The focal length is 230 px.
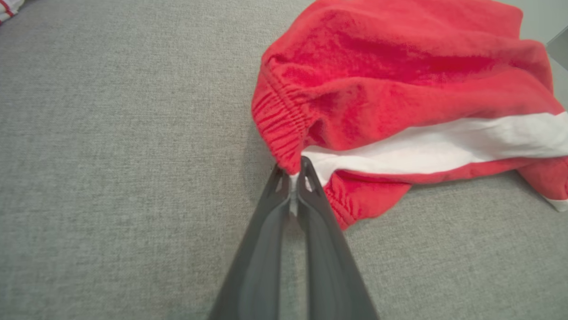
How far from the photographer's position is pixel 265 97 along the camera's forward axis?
0.330 ft

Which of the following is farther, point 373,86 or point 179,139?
point 179,139

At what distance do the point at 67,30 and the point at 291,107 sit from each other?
187mm

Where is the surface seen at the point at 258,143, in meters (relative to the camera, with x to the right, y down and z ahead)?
(-0.015, -0.010, 0.138)

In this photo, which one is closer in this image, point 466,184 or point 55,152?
point 55,152

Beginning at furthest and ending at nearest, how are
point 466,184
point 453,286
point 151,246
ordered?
point 466,184 → point 453,286 → point 151,246

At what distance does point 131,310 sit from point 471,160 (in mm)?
203

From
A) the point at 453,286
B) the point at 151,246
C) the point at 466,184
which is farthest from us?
the point at 466,184

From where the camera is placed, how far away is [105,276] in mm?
95

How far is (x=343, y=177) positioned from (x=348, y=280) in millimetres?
76

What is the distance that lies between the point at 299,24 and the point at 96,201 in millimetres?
129

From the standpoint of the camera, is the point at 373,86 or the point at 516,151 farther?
the point at 516,151

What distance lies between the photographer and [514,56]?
13.5cm

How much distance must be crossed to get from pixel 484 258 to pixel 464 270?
0.020 m

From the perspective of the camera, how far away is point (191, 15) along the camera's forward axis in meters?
0.189

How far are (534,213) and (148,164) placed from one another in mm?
273

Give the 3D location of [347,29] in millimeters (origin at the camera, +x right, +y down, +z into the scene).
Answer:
(31, -63, 105)

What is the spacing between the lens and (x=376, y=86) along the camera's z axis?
10.7cm

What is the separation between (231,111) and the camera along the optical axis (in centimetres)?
14.5

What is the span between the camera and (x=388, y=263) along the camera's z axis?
122mm

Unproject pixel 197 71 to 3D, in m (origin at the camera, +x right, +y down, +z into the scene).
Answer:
(-0.062, -0.063, 0.156)

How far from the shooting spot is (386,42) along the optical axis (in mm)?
109

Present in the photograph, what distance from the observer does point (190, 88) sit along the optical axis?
14.7 cm
